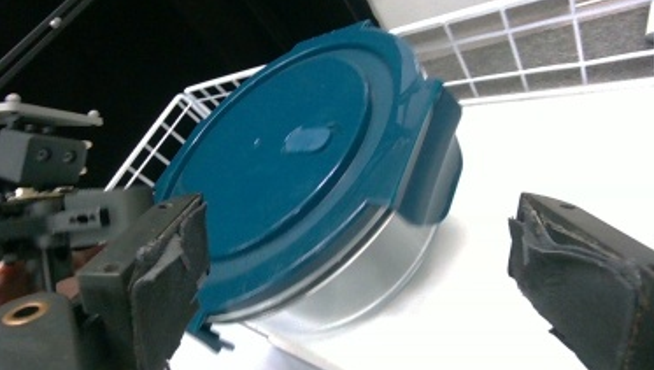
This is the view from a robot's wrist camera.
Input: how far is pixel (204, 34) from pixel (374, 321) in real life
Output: About 106.0 centimetres.
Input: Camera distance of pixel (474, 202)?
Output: About 39.7 centimetres.
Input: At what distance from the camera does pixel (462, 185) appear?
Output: About 41.9 centimetres.
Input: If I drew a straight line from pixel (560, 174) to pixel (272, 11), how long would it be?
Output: About 115.8 centimetres.
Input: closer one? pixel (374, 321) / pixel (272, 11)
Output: Pixel (374, 321).
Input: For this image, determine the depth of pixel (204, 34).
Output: About 115.0 centimetres.
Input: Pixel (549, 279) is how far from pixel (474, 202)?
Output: About 33.2 centimetres.
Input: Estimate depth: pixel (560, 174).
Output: About 36.6 centimetres.
